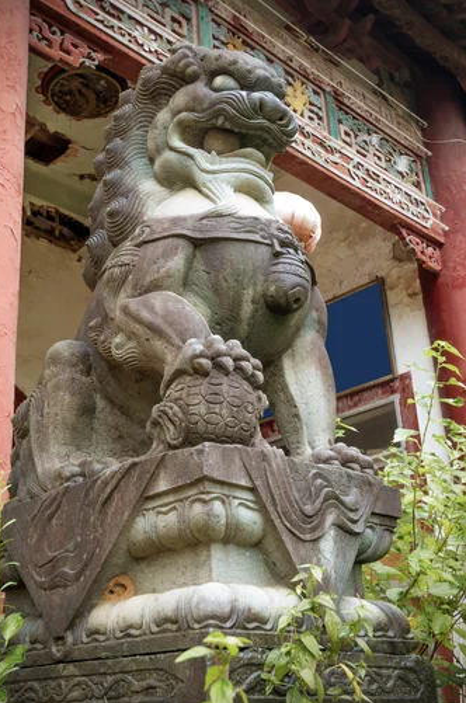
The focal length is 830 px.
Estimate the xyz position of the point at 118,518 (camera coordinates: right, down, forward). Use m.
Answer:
(-0.22, 0.32, 1.58)

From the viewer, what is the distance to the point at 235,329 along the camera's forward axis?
1914 mm

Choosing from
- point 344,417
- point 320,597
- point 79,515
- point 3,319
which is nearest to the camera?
point 320,597

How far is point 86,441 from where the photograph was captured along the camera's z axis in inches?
77.1

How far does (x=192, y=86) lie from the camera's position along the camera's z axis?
7.02 feet

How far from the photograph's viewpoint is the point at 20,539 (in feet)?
5.99

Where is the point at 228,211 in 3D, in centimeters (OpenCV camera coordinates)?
(-1, -33, 195)

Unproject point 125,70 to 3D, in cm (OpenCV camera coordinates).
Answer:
(-60, -157, 466)

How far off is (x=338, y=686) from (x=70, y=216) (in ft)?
20.4

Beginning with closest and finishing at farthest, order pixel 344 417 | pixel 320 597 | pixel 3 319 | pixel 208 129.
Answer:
pixel 320 597
pixel 208 129
pixel 3 319
pixel 344 417

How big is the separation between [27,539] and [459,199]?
536cm

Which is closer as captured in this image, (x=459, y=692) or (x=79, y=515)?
(x=79, y=515)

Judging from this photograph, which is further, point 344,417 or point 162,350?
point 344,417

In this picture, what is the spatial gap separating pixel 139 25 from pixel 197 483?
3837 mm

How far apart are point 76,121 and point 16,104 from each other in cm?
252

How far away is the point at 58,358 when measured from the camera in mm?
2010

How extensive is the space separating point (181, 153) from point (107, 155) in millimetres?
286

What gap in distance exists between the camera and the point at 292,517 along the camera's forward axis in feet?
5.19

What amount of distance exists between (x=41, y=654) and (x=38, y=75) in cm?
460

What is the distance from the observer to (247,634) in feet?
4.57

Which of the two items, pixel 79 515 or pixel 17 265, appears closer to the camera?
pixel 79 515

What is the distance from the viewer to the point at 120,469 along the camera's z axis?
63.4 inches

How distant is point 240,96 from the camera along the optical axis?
2095 mm
